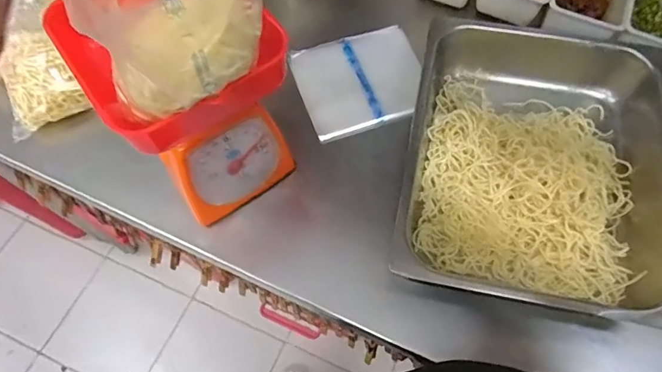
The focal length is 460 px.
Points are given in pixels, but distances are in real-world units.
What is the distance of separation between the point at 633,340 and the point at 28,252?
6.086 feet

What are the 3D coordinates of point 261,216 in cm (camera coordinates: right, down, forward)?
(-10.1, 4.5, 68.0)

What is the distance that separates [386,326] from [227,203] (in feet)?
1.12

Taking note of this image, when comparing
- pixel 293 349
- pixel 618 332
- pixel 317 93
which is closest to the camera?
pixel 618 332

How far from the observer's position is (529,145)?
497mm

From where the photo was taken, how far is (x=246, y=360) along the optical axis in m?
1.41

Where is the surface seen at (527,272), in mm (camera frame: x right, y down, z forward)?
(204, 89, 464)

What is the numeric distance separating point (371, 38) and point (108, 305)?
1.22 metres

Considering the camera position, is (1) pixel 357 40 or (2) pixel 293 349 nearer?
(1) pixel 357 40

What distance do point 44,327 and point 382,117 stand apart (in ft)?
5.18

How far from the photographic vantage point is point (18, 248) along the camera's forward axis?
1.64 m

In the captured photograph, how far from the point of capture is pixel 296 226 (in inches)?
27.06

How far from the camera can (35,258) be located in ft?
5.56

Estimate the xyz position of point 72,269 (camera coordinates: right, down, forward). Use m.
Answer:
(-0.986, 0.322, 1.788)

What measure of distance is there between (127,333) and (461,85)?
1.30 meters

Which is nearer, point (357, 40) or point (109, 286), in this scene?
point (357, 40)

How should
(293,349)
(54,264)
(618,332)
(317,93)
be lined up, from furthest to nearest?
(54,264)
(293,349)
(317,93)
(618,332)

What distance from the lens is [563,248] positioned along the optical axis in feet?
1.49

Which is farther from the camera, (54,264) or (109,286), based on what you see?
(54,264)

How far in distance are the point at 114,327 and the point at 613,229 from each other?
1396mm

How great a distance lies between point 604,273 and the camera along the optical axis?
45.3 cm

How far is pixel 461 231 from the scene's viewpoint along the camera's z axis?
1.549 ft

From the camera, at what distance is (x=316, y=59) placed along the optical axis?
0.60m
